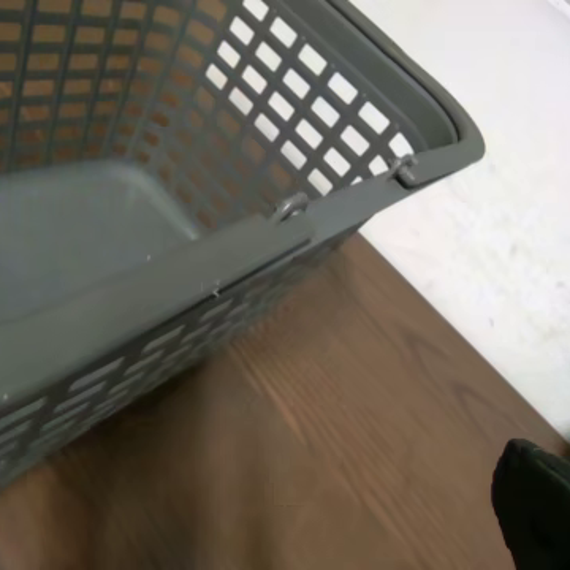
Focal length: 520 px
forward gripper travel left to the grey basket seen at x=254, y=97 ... 0.39 meters
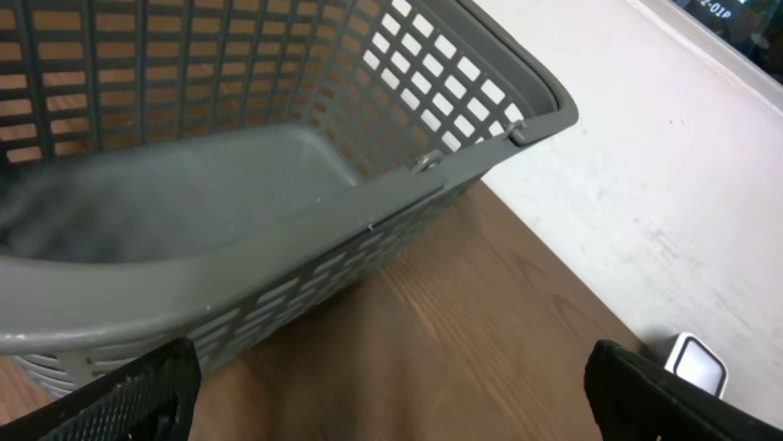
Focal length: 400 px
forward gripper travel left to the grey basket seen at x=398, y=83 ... 0.40 meters
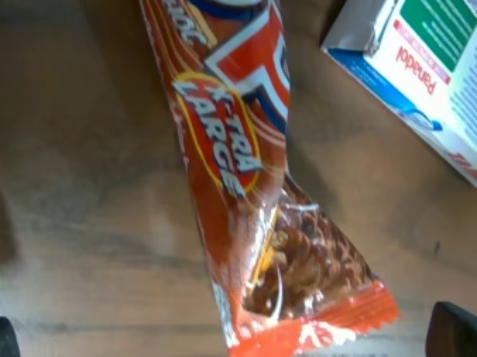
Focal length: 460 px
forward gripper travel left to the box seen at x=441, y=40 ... 0.07 meters
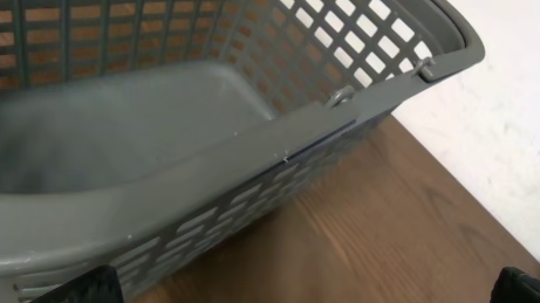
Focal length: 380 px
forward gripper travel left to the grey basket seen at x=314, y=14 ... 0.39 meters
